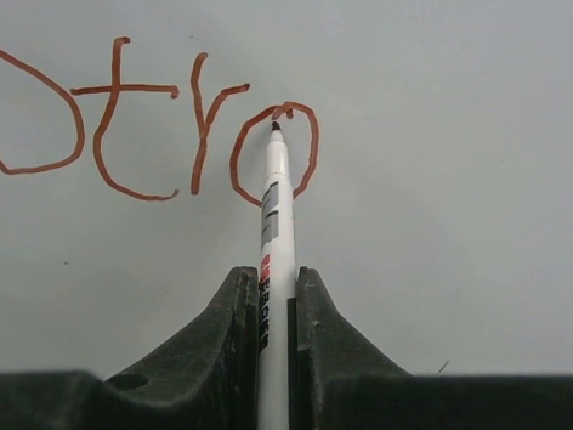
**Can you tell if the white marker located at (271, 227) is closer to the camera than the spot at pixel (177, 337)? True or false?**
false

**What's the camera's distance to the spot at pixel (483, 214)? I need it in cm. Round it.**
23 cm

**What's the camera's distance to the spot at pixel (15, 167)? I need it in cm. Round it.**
21 cm

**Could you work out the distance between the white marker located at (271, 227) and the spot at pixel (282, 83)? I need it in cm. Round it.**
7 cm

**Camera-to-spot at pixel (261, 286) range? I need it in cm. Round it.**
14 cm

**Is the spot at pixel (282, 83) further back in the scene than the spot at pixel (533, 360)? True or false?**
false

